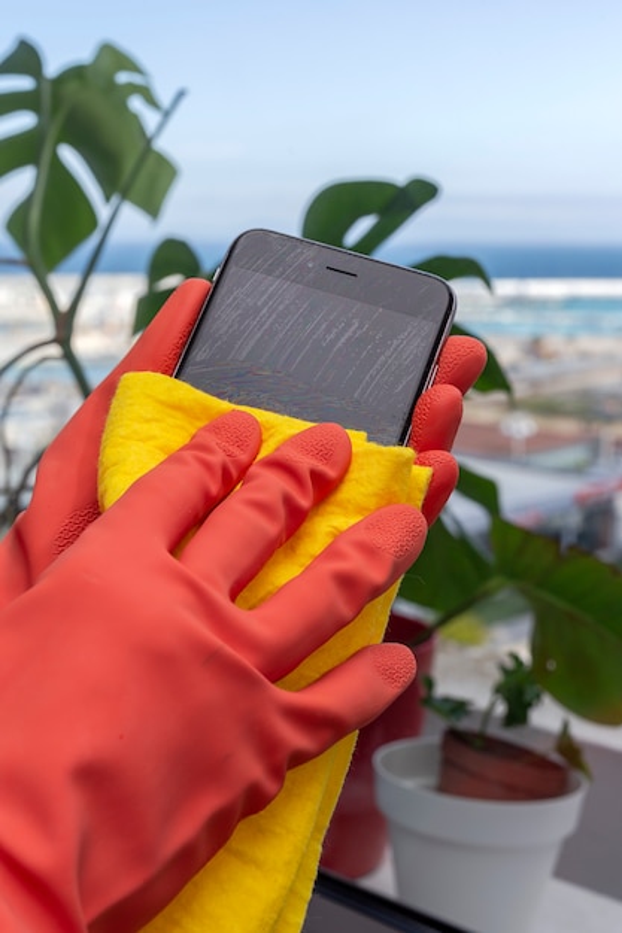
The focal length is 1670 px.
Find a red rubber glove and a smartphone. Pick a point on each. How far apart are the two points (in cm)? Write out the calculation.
Red rubber glove: pixel (445, 418), depth ≈ 49.7 cm
Smartphone: pixel (318, 334), depth ≈ 52.3 cm
Offset across the image ≈ 4.6 cm
Depth offset = 52.3 − 49.7 = 2.6 cm
Straight-line distance = √(offset across the image² + depth offset²) = √(4.6² + 2.6²) = 5.3 cm
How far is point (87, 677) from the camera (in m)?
0.44
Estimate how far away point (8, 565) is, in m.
0.52
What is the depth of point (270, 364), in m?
0.52
